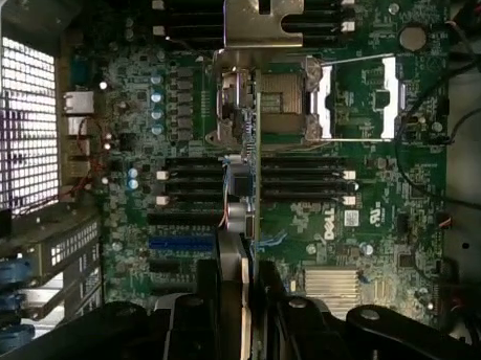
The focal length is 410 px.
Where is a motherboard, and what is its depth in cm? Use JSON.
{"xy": [342, 220], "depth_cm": 33.9}
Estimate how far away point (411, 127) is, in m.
0.328
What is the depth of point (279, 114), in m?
0.336
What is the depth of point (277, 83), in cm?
33.5
